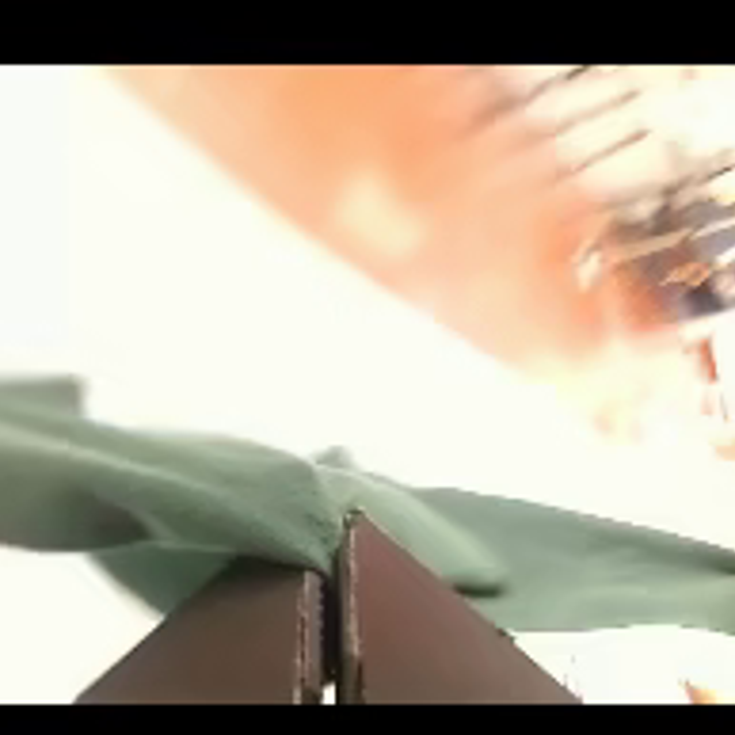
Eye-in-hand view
Q1. is the point at column 218, row 424 further away than 280 millimetres from cam
Write 1 for yes and 0 for no.
A1. 1

Q2. is the point at column 272, row 432 further away than 2000 millimetres from cam
Write 1 for yes and 0 for no.
A2. 0

Q3. is the point at column 1, row 363 further away than 800 millimetres from cam
Write 1 for yes and 0 for no.
A3. 0

Q4. is the point at column 17, row 234 further away than 1000 millimetres from cam
Write 1 for yes and 0 for no.
A4. 0

